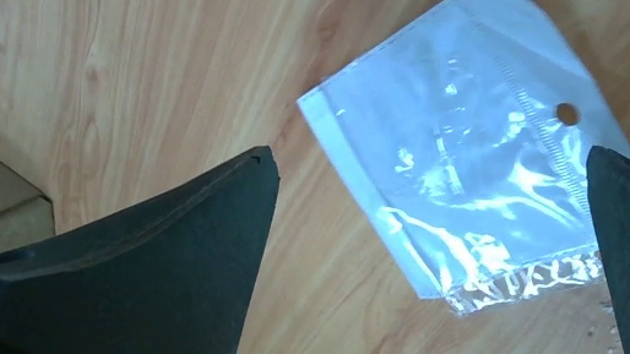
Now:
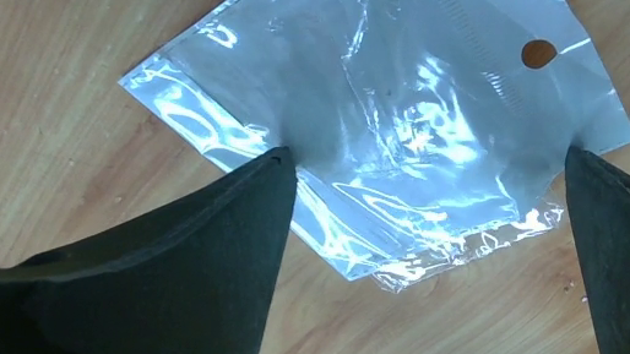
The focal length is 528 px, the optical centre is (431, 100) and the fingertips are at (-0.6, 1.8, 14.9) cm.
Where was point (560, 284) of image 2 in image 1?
[583, 326]
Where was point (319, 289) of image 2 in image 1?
[386, 295]
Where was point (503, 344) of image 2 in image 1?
out of view
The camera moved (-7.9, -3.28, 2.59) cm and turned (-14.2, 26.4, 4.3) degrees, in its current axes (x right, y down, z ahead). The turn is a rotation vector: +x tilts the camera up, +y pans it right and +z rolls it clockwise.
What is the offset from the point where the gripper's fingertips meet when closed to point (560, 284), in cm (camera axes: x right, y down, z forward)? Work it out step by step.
In image 1: (583, 326)
Lens distortion: small
With the camera's turn undone = (583, 326) rotated by (14.2, -26.4, -4.3) degrees = (342, 176)
Parallax in x = 342 - 560 = -218 px
Pixels from centre = 342 - 431 = -89 px
Depth = (focal length * move right - pixels from centre * move ahead) / parallax = (528 * (-7.9) - (-89) * 2.59) / (-218) = (-4171.2 - (-230.51)) / (-218) = -3940.69 / (-218) = 18.1 cm
Right of the camera = (x - centre x) * depth / focal length = (560 - 431) * 18.1 / 528 = 4.4 cm
Down from the camera = (y - centre y) * depth / focal length = (284 - 100) * 18.1 / 528 = 6.3 cm
From the fingertips = (right, down, depth) - fingertips = (4.4, 6.3, 18.1) - (-0.6, 1.8, 14.9) = (5.0, 4.5, 3.2) cm
Between the fingers? no
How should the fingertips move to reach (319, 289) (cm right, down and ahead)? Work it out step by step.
In image 1: (386, 295)
Lens distortion: small
With the camera's turn undone = (386, 295) rotated by (14.2, -26.4, -4.3) degrees = (134, 185)
Parallax in x = 134 - 319 = -185 px
Pixels from centre = 134 - 431 = -297 px
Depth = (focal length * move right - pixels from centre * move ahead) / parallax = (528 * (-7.9) - (-297) * 2.59) / (-185) = (-4171.2 - (-769.23)) / (-185) = -3401.97 / (-185) = 18.4 cm
Right of the camera = (x - centre x) * depth / focal length = (319 - 431) * 18.4 / 528 = -3.9 cm
Down from the camera = (y - centre y) * depth / focal length = (289 - 100) * 18.4 / 528 = 6.6 cm
From the fingertips = (right, down, depth) - fingertips = (-3.9, 6.6, 18.4) - (-0.6, 1.8, 14.9) = (-3.3, 4.8, 3.5) cm
Between the fingers? no
